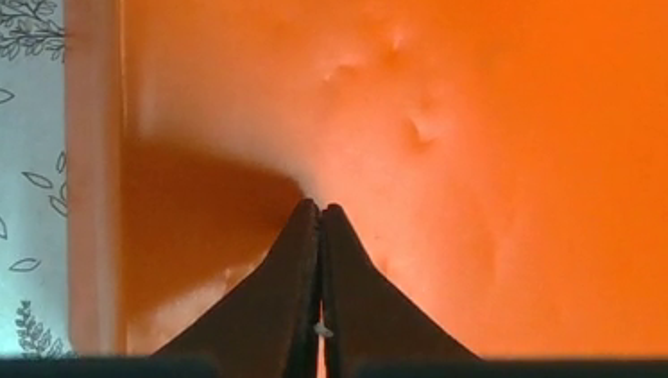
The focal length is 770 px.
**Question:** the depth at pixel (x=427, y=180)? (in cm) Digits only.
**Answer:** 16.5

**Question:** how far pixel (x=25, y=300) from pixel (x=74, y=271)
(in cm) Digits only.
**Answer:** 1.3

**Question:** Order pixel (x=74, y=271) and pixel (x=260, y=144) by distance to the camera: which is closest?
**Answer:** pixel (x=260, y=144)

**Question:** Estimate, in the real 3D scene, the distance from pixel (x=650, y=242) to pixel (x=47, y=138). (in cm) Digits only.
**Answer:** 15.6

